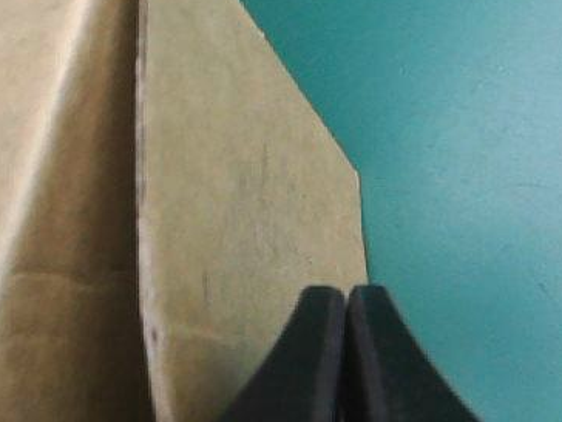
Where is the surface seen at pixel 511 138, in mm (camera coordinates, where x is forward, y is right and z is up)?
(262, 81, 25)

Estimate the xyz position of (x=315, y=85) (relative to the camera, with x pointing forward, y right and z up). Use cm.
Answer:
(28.2, 1.3, 4.7)

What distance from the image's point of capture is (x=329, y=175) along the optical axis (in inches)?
8.75

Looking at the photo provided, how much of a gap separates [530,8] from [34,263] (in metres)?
0.219

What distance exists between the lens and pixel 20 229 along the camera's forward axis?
0.092m

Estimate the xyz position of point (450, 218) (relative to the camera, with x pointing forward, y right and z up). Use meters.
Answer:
(0.266, 0.059, -0.003)

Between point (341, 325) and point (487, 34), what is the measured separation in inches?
7.48

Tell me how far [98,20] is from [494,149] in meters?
0.190

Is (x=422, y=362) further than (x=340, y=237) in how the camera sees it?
No

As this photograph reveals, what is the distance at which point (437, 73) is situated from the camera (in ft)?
0.885

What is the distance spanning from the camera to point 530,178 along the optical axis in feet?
0.852

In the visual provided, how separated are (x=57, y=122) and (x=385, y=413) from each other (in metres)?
0.052

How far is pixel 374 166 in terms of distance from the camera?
0.274 metres

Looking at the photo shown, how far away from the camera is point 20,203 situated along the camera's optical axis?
93mm

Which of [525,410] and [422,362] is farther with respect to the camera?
[525,410]

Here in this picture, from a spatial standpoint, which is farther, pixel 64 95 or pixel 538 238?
pixel 538 238

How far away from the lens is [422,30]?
27.2 cm

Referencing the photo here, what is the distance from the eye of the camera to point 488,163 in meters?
0.264

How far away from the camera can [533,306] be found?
258 millimetres

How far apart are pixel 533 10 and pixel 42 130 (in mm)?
213

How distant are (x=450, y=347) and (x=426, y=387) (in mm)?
182
